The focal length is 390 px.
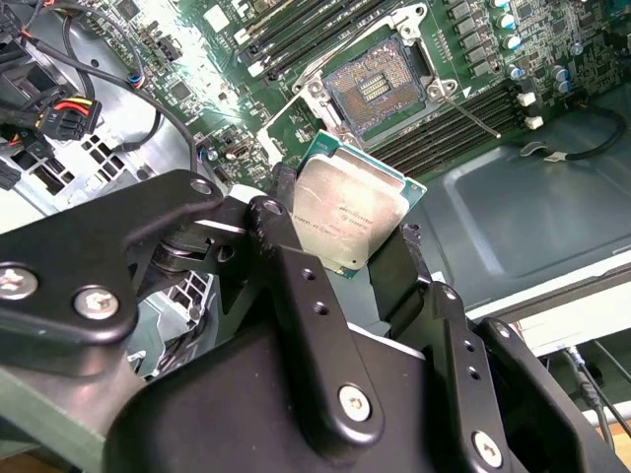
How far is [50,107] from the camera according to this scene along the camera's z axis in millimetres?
215

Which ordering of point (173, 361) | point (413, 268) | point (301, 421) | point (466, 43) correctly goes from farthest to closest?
point (173, 361), point (466, 43), point (413, 268), point (301, 421)

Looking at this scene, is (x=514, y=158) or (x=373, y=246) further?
(x=514, y=158)

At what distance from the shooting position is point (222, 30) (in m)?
0.261

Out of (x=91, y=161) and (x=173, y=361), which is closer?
(x=91, y=161)

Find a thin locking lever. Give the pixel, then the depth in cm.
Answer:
(473, 117), 29.0 cm

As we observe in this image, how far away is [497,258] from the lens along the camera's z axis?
23.2 centimetres

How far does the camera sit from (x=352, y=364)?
0.229 ft

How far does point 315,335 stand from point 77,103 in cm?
26.0

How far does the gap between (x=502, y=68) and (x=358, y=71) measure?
101 millimetres

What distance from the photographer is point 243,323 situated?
9.6cm

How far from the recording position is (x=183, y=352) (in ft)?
1.057

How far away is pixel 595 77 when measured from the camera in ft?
0.897

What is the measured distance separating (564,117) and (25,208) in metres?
0.381

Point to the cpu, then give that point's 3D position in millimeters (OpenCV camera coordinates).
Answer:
(350, 222), at (14, -5, 148)

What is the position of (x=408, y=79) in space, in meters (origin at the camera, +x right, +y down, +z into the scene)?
(0.067, -0.110, 0.274)

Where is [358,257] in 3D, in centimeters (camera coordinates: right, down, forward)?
(1.8, 0.9, 15.8)

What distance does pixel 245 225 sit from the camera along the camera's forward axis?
112 mm
